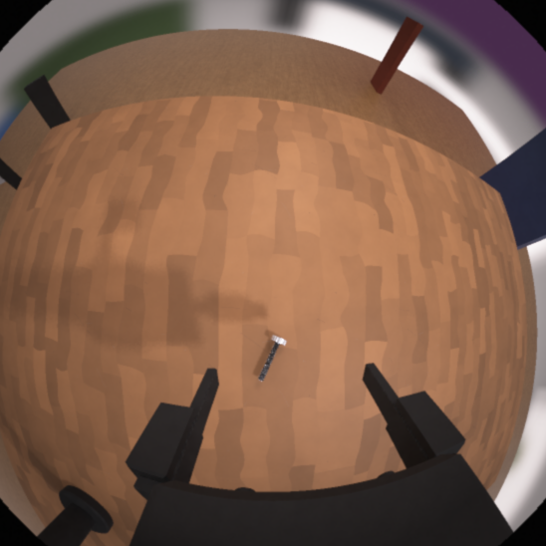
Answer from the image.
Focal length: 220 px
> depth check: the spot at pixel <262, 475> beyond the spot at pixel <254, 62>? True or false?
false
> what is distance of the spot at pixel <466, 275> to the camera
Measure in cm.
26.0 cm
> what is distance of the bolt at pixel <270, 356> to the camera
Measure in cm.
18.6 cm
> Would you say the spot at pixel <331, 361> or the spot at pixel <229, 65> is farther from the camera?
the spot at pixel <229, 65>
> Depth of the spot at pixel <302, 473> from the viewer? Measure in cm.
16.6 cm
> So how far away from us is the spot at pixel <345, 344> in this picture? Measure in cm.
20.7 cm
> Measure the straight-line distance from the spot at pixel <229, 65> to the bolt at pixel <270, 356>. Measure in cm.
273.7 cm
